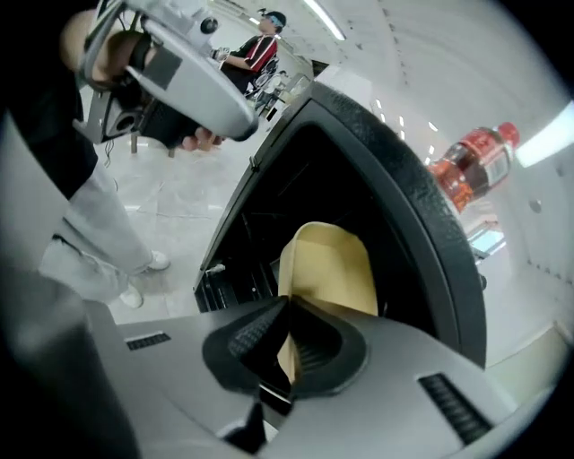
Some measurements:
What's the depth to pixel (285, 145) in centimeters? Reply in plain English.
Roughly 12.0 cm from the viewpoint.
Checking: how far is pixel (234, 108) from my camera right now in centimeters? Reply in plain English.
It's roughly 6.5 cm from the lens.
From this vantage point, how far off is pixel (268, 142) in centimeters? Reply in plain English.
About 13.3 cm from the camera.
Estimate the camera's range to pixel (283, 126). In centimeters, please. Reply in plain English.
11.6 cm from the camera.
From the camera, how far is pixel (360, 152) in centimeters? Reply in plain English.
About 7.9 cm from the camera.
